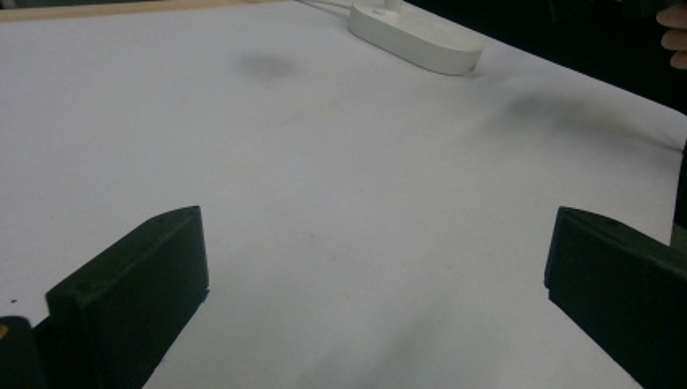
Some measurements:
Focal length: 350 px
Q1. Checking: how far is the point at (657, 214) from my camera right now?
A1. 10.9 inches or so.

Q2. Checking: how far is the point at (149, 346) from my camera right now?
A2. 2.6 inches or so.

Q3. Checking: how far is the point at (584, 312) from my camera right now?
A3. 2.8 inches or so.

